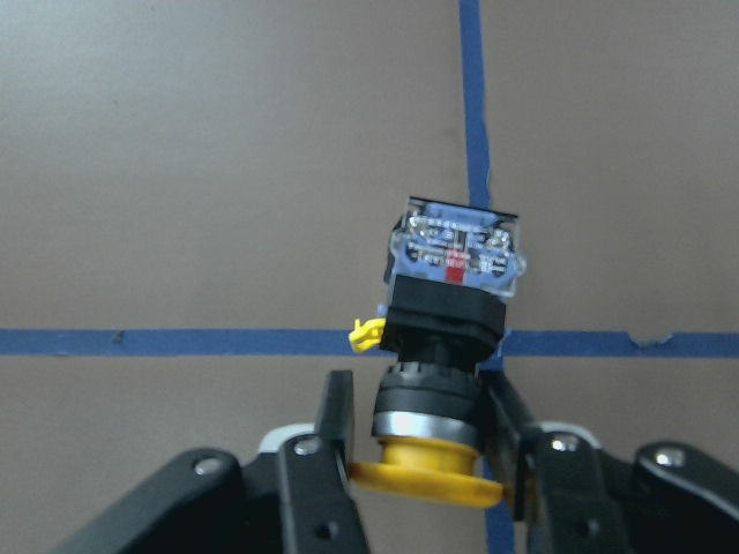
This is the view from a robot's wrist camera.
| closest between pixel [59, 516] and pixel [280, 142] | pixel [59, 516] |
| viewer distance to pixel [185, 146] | 22.6 centimetres |
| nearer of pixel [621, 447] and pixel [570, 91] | pixel [621, 447] |
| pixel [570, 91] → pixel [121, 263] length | 20.2 centimetres |
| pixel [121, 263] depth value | 21.0 centimetres |
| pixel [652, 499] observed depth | 9.7 centimetres |
